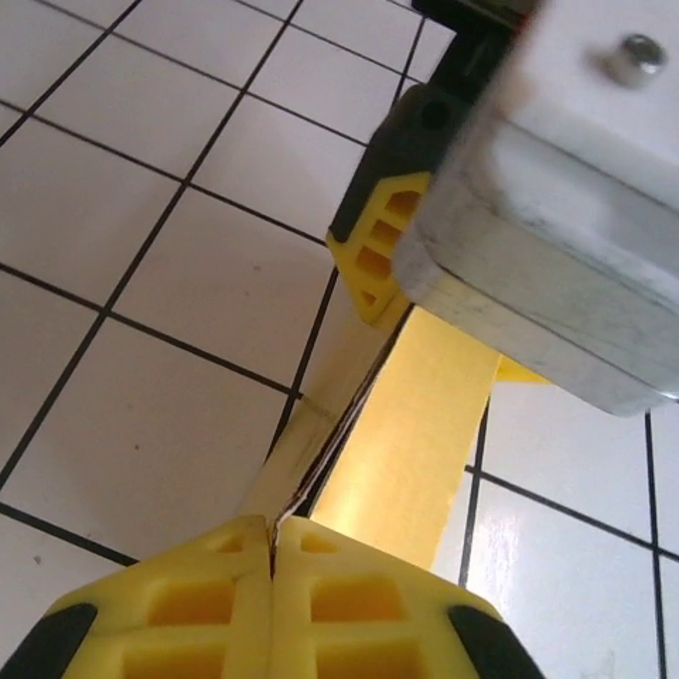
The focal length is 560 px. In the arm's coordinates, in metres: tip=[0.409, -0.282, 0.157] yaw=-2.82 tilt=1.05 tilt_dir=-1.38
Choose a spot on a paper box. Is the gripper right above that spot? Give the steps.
Paper box: at (410, 410)
Going straight down, the gripper lands at: (179, 631)
Error right in the picture ≈ 0.035 m
Error up in the picture ≈ 0.033 m
Picture right, in the arm's axes = (cos(yaw), sin(yaw)) = (cos(-2.82), sin(-2.82)) = (-0.949, -0.316)
Picture up, in the arm's axes = (-sin(yaw), cos(yaw)) = (0.316, -0.949)
Move = error right * picture right + error up * picture up = 0.035 * (-0.949, -0.316) + 0.033 * (0.316, -0.949) = (-0.023, -0.042) m
Goal = tip + move = (0.409, -0.282) + (-0.023, -0.042) = (0.386, -0.324) m
Length of the move = sqrt((-0.023)^2 + (-0.042)^2) = 0.048 m
Lined up (within 0.02 m)? 0.048 >= 0.02, so no
